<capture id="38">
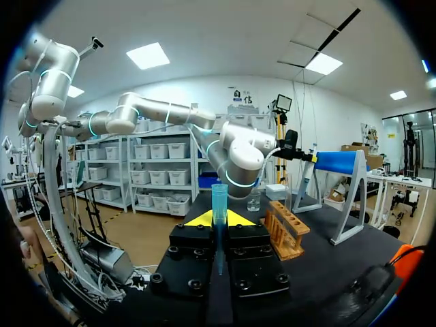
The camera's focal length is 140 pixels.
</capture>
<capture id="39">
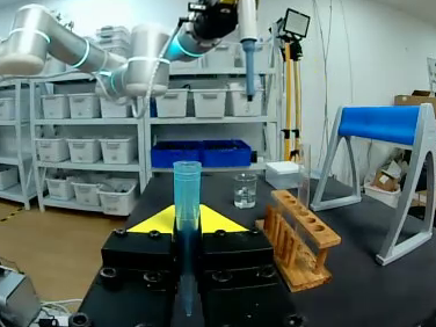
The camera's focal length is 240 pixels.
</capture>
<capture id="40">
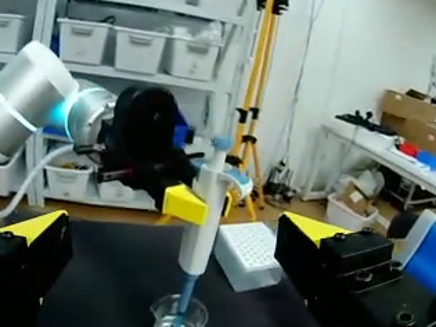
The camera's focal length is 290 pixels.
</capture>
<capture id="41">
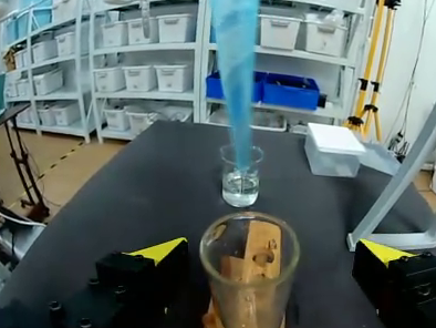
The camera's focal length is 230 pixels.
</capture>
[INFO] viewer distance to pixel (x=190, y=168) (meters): 0.46
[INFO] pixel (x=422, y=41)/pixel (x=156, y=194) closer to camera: pixel (x=156, y=194)
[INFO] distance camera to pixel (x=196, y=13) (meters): 1.88
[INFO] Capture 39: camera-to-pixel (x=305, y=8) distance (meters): 2.43
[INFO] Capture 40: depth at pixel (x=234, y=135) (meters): 1.86
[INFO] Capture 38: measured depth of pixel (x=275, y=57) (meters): 1.84
